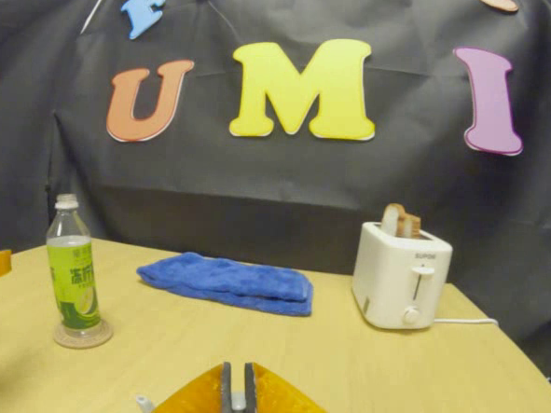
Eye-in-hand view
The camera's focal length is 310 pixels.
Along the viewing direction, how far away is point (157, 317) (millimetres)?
413 millimetres
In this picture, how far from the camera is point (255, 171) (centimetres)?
70.6 centimetres
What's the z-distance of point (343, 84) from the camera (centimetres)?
63.2 centimetres
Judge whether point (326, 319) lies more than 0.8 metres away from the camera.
No
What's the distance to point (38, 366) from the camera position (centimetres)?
21.6 centimetres
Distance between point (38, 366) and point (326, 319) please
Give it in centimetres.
45.1 centimetres
